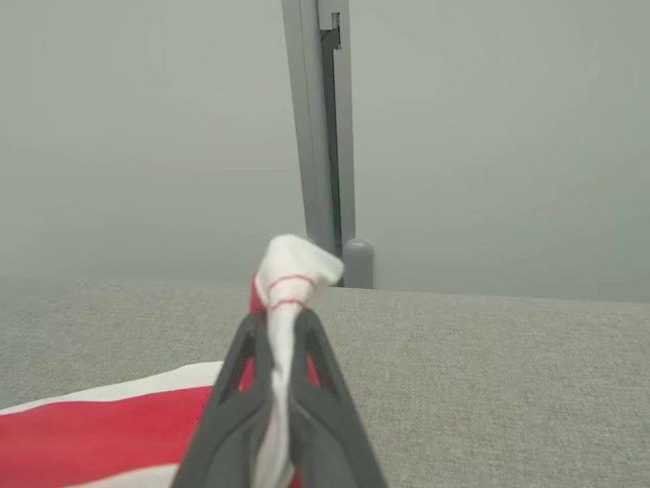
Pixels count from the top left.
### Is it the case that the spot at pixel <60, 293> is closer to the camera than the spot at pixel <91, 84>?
yes

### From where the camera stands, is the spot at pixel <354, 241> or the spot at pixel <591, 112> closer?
spot at pixel <591, 112>

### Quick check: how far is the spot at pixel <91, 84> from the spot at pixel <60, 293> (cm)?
36.0

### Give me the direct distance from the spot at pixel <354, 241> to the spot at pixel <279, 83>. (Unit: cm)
21.8

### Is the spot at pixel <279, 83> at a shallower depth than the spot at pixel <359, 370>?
no

